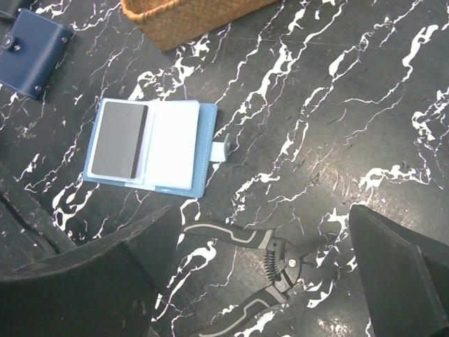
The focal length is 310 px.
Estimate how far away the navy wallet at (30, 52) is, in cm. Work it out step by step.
Real size ~ 10.1 cm
Opposite edges: (11, 87), (48, 19)
Size in pixels = sqrt((48 - 11)**2 + (87 - 19)**2) = 77 px
Depth = focal length * real size / size in pixels = 310 * 10.1 / 77 = 40.7 cm
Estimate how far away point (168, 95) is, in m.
0.359
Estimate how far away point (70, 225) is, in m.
0.360
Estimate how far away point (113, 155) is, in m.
0.343
